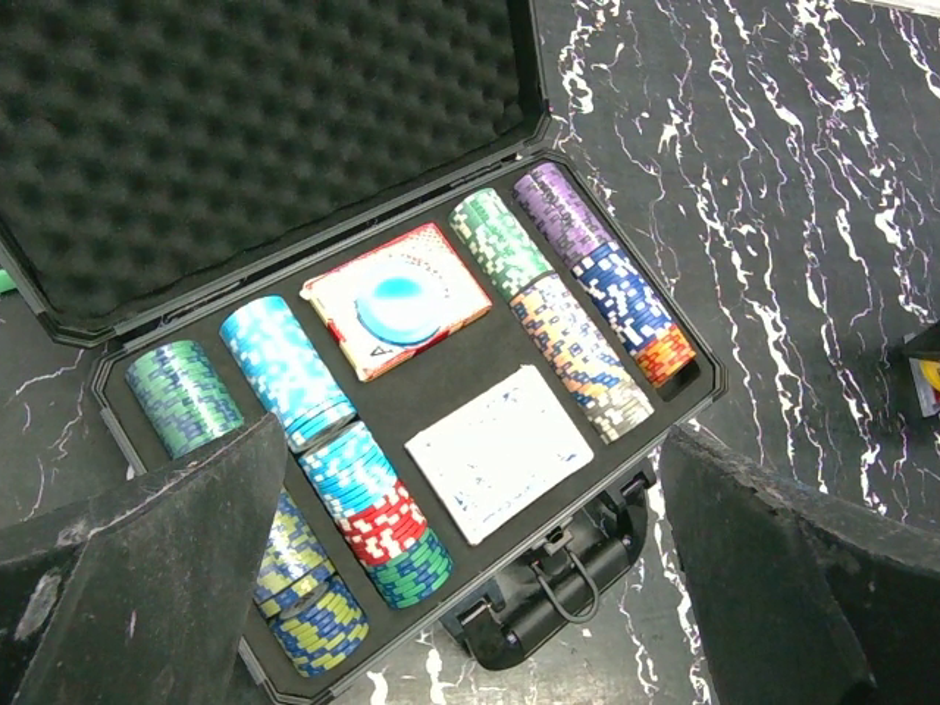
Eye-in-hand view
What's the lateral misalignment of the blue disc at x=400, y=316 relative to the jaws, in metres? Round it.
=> 0.04 metres to the left
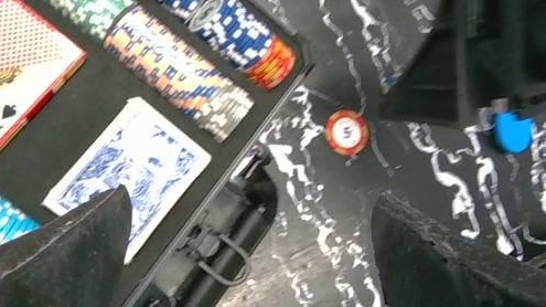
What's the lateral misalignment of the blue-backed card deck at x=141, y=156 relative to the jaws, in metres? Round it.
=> 0.07 metres to the left
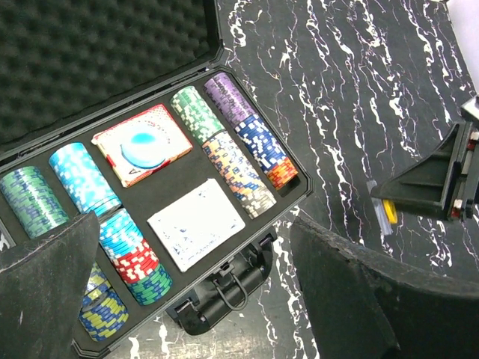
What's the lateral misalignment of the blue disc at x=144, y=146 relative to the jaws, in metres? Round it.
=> 0.06 metres to the left
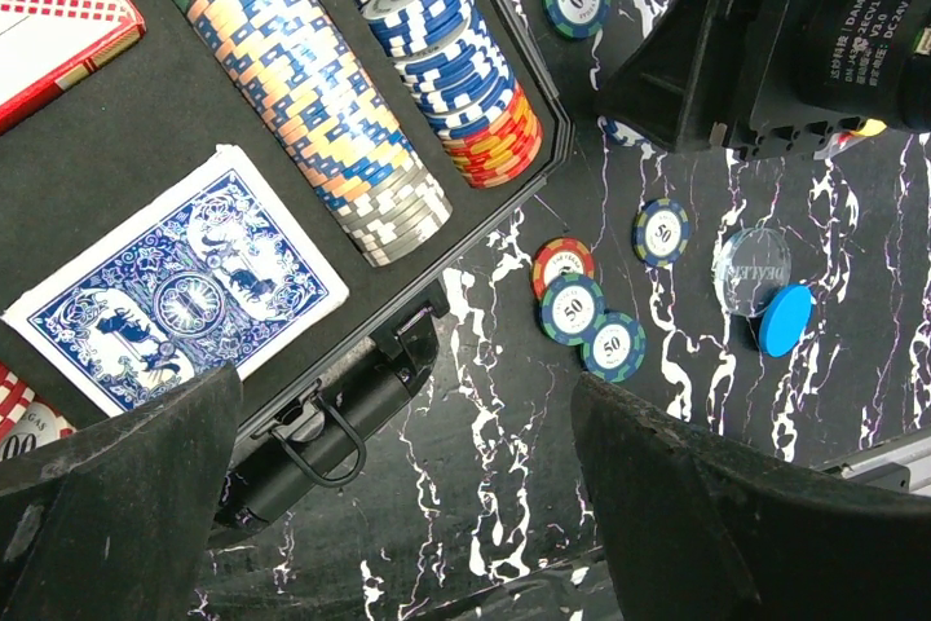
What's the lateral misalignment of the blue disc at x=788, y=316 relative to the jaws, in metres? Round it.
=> 0.25 metres to the right
